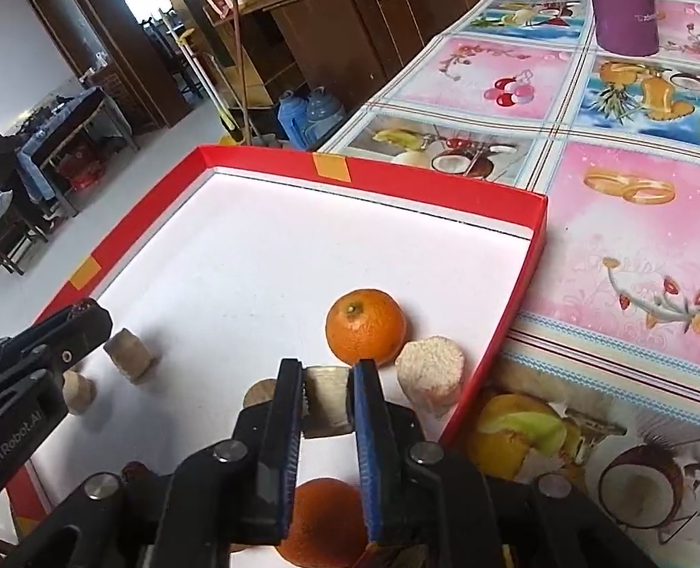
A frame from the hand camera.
Comparing how far the spot at pixel (x=201, y=118) and the flowered cloth near (x=670, y=241) are from the camera, the farther is the spot at pixel (x=201, y=118).
From the lens, the pale cylinder near (x=431, y=369) is about 0.146 metres away.
From the viewpoint, the spot at pixel (x=46, y=345) is farther than the tan block near (x=325, y=406) by approximately 0.027 metres.
Along the camera's viewing axis, the spot at pixel (x=84, y=296) is 0.259 metres out.
